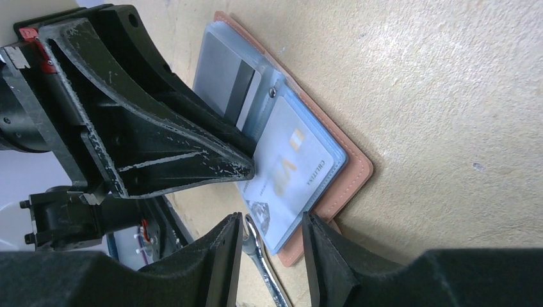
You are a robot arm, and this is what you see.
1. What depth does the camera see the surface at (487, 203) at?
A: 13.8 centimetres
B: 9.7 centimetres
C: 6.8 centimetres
B
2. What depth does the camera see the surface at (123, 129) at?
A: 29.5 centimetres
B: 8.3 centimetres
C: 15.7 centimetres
C
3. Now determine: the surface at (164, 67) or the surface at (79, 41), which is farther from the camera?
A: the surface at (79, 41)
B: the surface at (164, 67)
B
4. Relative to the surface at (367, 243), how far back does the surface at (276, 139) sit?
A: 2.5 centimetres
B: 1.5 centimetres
A
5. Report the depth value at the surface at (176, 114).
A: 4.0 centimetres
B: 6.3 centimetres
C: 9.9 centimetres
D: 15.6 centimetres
D
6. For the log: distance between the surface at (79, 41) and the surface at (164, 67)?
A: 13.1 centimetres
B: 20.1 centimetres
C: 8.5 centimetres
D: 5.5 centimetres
D
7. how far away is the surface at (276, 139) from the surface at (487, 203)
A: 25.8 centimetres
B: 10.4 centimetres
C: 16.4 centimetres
B
